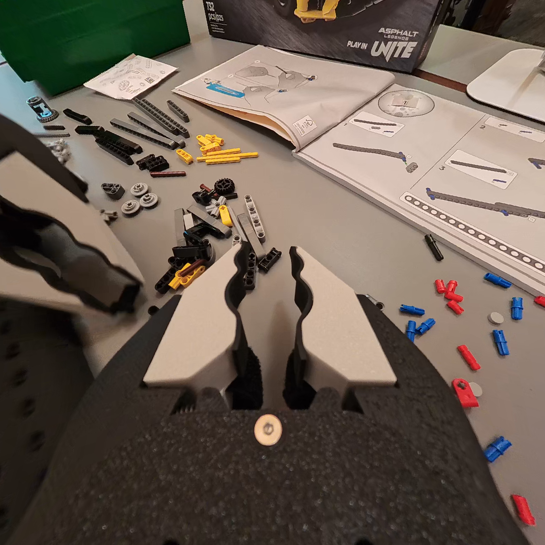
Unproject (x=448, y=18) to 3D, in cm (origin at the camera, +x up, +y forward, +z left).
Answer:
(157.8, 142.1, -109.4)

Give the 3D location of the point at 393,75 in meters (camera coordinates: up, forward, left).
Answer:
(0.259, 0.301, -0.159)

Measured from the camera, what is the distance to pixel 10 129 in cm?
12.9

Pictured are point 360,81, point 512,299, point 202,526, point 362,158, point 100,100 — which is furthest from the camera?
point 100,100

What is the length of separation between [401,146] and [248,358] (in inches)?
10.44

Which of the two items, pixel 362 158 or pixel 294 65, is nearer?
pixel 362 158

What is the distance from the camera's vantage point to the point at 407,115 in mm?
271

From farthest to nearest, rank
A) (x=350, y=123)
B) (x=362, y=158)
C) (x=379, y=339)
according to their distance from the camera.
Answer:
1. (x=350, y=123)
2. (x=362, y=158)
3. (x=379, y=339)

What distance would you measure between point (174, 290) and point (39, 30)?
0.444 metres

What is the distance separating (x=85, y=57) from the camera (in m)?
0.364

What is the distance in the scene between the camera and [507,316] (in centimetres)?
16.1

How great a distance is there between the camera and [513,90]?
11.07 inches

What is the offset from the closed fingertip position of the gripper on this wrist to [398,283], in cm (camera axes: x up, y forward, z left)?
(-2.4, 2.7, -10.0)

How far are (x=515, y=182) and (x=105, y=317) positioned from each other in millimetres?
380

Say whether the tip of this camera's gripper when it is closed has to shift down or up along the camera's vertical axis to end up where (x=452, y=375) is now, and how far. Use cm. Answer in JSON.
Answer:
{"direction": "down", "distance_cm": 8.1}

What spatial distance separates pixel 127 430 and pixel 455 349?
0.187m

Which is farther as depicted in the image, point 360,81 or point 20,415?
point 360,81

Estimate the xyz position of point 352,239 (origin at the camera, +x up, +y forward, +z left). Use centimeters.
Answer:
(2.9, 20.1, -7.0)

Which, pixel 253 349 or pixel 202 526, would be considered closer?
pixel 202 526

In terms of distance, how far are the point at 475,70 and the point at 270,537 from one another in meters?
0.511

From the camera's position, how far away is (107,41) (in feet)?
1.201

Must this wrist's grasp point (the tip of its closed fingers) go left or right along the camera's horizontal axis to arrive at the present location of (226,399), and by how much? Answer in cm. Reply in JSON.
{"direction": "left", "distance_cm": 2.9}

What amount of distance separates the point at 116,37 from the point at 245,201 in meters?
0.411

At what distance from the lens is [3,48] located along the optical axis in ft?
1.014

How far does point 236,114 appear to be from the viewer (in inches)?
11.31

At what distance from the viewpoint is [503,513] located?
4.2cm

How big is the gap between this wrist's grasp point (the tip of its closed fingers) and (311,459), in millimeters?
119
